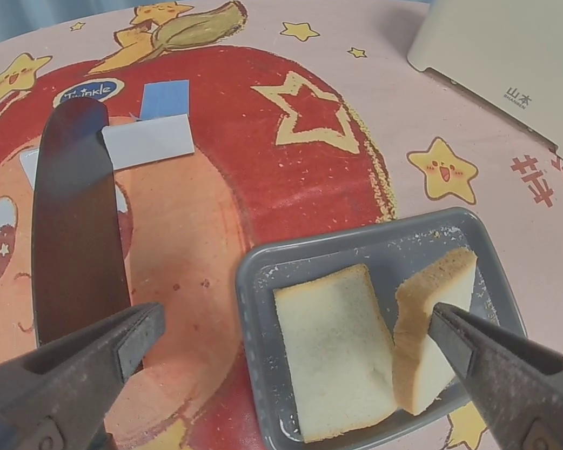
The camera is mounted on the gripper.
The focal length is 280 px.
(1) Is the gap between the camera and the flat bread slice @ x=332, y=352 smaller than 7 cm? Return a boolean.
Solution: false
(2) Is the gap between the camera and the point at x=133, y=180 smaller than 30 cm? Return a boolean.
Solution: true
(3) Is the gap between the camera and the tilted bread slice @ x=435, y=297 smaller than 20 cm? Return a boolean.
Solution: true
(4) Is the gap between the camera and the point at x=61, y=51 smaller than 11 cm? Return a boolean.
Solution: false
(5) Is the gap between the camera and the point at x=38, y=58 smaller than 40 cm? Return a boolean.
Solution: true
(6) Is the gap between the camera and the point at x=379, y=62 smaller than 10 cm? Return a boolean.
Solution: false
